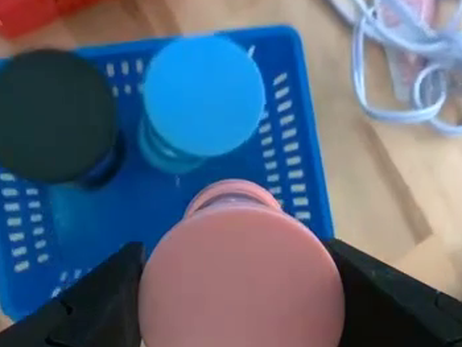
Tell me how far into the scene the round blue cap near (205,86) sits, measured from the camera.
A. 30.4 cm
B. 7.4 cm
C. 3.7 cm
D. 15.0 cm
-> D
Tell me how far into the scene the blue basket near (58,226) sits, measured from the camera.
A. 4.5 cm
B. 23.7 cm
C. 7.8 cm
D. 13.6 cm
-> B
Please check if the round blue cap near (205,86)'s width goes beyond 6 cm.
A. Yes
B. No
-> B
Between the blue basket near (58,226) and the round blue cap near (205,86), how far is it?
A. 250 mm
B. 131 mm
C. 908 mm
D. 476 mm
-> B
